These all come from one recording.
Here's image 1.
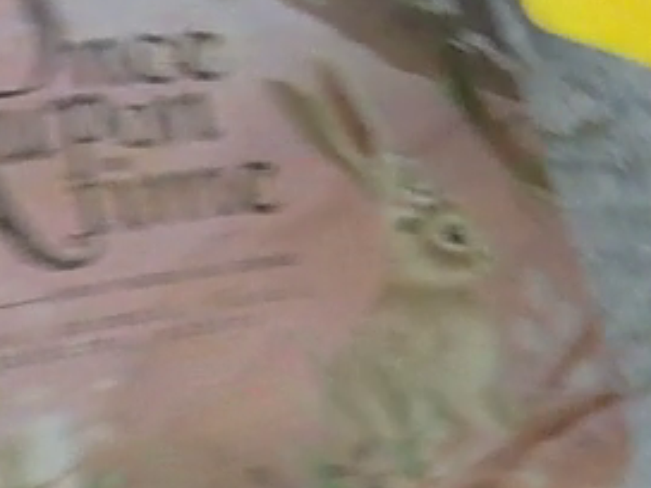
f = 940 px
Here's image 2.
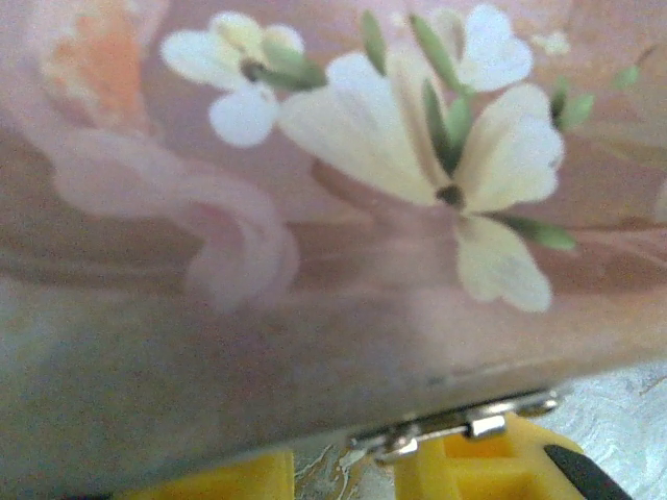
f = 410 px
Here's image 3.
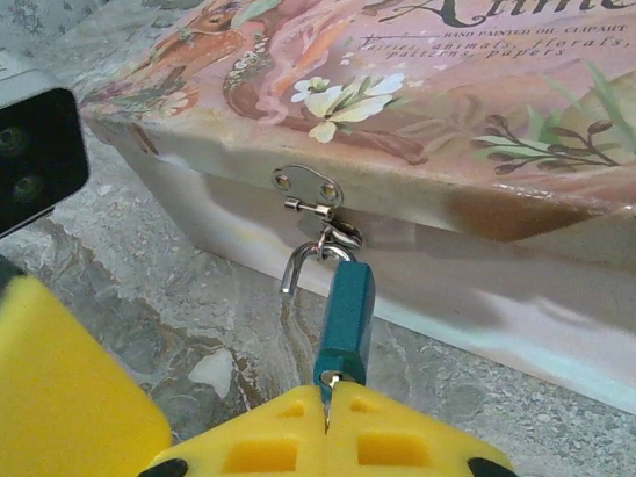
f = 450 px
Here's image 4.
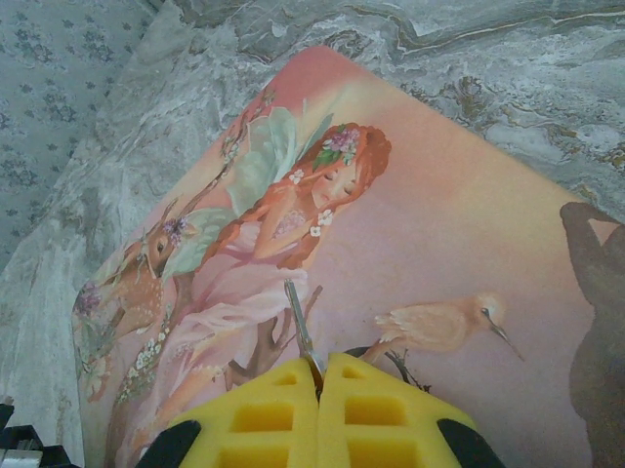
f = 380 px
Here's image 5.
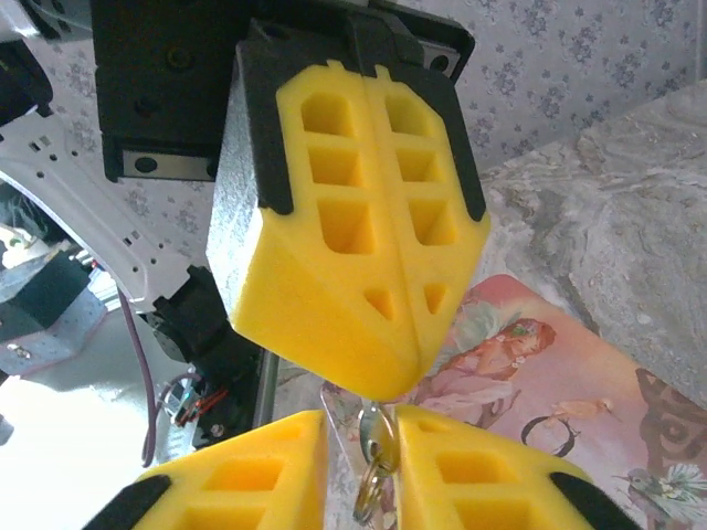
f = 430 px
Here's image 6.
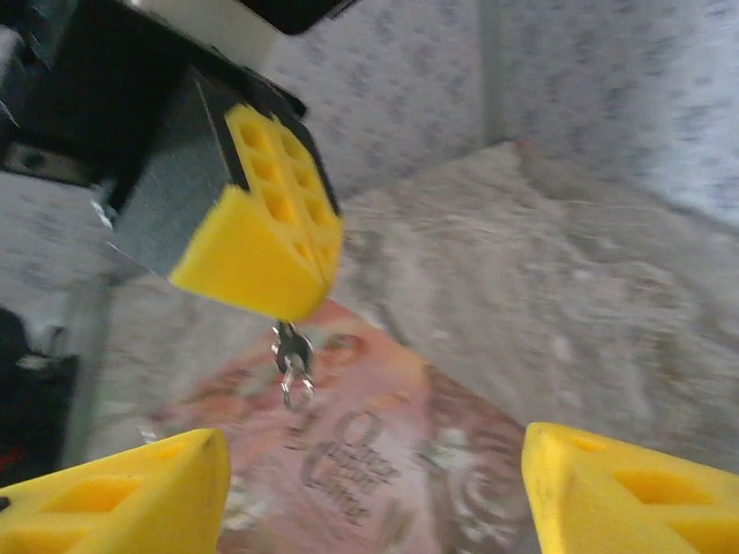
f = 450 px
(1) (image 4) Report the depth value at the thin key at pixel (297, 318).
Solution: 112 mm
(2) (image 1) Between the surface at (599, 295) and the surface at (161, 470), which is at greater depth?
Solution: The surface at (599, 295)
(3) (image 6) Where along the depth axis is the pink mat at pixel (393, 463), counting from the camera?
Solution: 270 mm
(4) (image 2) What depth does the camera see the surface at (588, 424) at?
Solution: 125 mm
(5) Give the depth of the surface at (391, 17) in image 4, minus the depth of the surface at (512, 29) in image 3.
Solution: 158 mm
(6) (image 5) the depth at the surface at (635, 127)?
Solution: 584 mm
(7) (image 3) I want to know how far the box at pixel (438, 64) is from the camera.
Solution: 120 mm
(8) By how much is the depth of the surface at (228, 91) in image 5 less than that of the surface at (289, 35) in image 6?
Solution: 46 mm
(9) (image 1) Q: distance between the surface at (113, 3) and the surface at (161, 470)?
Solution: 89 mm
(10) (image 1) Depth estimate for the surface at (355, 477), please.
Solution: 165 mm
